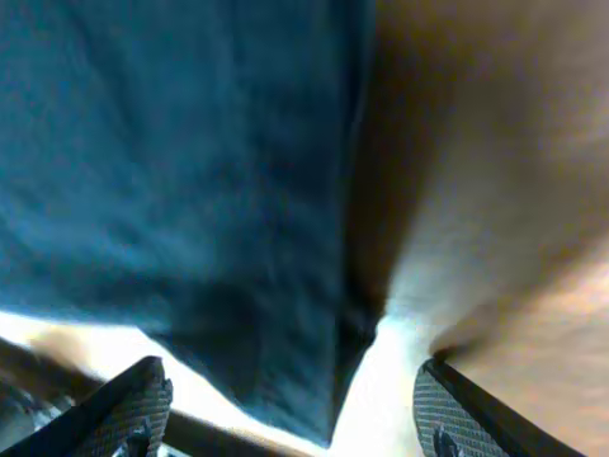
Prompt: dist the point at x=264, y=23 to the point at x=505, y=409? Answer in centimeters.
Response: About 7.1 centimeters

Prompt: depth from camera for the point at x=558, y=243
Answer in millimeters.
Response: About 62 millimeters

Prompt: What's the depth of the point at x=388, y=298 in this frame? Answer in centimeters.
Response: About 8.8 centimeters

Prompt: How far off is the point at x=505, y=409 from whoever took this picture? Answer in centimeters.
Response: About 6.9 centimeters

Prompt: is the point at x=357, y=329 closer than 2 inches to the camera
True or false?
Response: False

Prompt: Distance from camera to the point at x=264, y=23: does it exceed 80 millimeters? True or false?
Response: False

